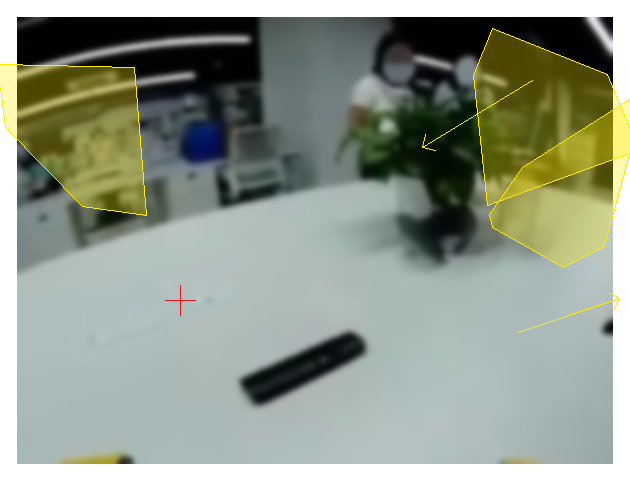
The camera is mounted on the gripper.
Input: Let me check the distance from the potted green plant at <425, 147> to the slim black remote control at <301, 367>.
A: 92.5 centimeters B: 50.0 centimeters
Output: B
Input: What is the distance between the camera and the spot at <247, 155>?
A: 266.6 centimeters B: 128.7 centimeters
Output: A
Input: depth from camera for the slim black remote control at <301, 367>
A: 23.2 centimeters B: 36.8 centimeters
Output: B
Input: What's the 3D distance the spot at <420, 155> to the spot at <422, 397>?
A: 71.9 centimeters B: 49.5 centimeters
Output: B
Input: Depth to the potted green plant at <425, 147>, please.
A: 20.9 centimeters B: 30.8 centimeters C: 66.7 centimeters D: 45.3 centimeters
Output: C
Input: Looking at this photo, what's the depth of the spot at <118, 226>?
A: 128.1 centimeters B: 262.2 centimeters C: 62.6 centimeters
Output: B
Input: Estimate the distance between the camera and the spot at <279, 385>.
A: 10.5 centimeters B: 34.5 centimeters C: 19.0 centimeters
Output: B
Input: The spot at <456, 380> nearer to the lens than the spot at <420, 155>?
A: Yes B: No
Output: A
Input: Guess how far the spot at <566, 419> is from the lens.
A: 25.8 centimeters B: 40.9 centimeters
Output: A
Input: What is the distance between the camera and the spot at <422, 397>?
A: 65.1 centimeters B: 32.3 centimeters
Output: B
